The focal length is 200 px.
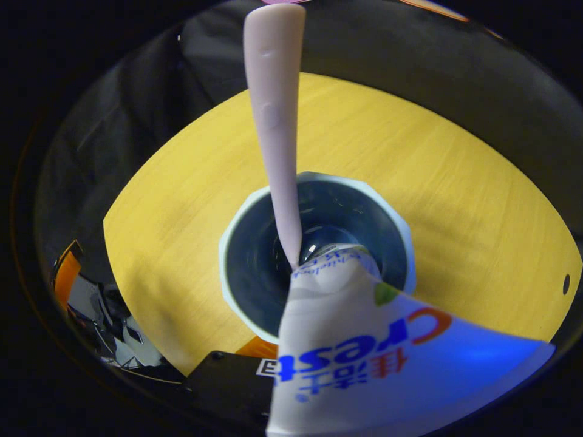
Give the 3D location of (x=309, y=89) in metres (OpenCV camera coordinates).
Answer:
(0.020, -0.295, 0.312)

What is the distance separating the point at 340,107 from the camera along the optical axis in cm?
27.0

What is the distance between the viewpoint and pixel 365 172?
8.36 inches

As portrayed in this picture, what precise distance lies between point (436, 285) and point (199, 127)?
0.484 meters

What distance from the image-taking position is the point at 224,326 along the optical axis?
17.3cm

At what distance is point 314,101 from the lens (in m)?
0.288

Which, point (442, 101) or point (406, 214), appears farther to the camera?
point (442, 101)

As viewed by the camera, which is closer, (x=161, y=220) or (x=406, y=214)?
(x=406, y=214)

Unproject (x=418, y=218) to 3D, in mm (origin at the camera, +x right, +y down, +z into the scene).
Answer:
(134, -1, 177)

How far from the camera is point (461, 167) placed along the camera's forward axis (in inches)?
7.21

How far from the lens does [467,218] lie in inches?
6.23

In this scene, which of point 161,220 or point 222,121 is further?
point 222,121

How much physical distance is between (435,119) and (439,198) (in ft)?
0.626

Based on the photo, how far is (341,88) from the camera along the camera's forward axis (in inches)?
11.79

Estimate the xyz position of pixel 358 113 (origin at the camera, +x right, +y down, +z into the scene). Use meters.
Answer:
(0.097, -0.192, 0.256)

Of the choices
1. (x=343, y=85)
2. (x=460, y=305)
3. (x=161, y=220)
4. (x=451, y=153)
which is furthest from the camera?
(x=343, y=85)

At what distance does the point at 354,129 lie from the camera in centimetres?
24.3

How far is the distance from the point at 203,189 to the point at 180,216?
0.054 metres

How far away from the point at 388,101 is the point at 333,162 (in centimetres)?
20.4

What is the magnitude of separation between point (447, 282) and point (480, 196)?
14.0cm

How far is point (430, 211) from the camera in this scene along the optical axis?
0.175m

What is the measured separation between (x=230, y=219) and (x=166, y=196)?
0.150 metres

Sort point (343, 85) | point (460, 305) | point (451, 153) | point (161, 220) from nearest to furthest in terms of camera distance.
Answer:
point (460, 305), point (451, 153), point (161, 220), point (343, 85)
